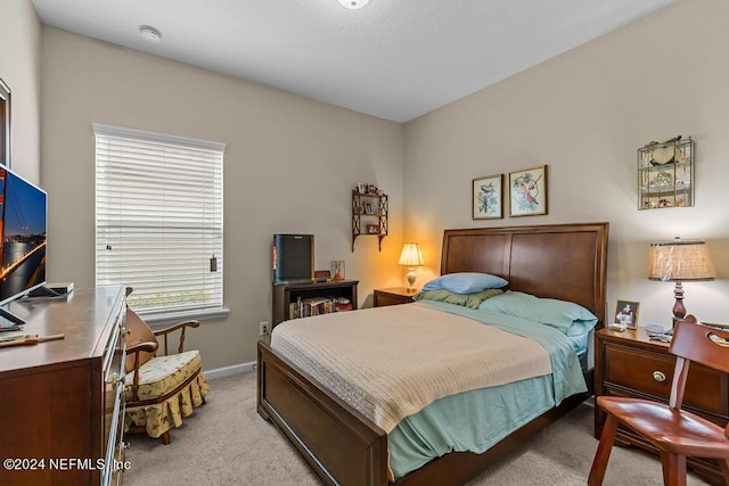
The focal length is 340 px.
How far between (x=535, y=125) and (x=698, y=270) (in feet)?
5.64

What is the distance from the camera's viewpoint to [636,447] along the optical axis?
6.78 ft

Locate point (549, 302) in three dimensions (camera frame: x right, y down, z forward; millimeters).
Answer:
(1439, 460, 2619)

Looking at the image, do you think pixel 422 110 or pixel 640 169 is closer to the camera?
pixel 640 169

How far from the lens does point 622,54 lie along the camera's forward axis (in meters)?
2.54

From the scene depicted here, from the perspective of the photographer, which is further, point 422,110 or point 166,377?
point 422,110

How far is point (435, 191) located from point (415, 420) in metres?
3.05

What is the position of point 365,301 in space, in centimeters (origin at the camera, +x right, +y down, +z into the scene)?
(1, 73, 426)

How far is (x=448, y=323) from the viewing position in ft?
8.10

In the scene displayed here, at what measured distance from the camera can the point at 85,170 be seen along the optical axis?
2.63 metres

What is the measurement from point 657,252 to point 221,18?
3314 millimetres

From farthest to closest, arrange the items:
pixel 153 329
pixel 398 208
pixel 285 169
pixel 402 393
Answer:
pixel 398 208 > pixel 285 169 > pixel 153 329 > pixel 402 393

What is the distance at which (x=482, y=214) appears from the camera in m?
3.54

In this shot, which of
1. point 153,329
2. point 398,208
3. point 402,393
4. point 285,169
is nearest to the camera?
point 402,393

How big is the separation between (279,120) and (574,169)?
9.33ft

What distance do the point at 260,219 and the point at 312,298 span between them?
1004 millimetres

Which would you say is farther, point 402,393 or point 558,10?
point 558,10

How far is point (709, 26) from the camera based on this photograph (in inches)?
85.0

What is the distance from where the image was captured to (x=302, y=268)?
3.54 m

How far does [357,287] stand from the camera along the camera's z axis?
3879 millimetres

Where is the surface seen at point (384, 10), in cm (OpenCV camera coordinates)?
(14, -161, 234)

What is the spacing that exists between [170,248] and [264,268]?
0.87 meters

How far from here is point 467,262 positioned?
11.7 ft
